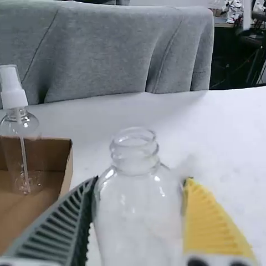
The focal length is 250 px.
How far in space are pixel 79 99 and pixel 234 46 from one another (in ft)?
6.30

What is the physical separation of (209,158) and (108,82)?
24.5 centimetres

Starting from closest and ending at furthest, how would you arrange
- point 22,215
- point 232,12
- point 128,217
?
point 128,217 → point 22,215 → point 232,12

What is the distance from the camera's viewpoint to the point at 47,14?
1.295ft

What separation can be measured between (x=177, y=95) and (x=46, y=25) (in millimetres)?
321

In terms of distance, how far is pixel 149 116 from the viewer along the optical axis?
19.25 inches

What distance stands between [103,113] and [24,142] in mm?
223

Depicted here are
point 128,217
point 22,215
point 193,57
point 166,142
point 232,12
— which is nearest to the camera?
point 128,217

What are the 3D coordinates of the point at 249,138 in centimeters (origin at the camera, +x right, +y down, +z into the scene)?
(20.9, 0.9, 45.9)

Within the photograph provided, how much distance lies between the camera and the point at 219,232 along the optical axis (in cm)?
8.9

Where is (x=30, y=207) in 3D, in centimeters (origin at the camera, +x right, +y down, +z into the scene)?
(-11.3, 8.1, 27.3)

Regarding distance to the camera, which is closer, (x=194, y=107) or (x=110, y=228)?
(x=110, y=228)

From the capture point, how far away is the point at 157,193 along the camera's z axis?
4.25 inches

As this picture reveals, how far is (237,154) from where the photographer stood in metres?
0.41

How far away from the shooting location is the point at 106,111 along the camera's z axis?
49.2 cm

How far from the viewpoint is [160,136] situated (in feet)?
1.41

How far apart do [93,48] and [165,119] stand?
0.19 m

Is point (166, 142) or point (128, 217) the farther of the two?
point (166, 142)

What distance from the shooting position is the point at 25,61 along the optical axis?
424 mm

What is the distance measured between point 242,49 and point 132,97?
1814 mm

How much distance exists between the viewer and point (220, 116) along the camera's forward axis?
0.52m

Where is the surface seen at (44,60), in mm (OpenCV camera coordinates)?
(-153, -126, 432)

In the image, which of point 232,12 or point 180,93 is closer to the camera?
point 180,93
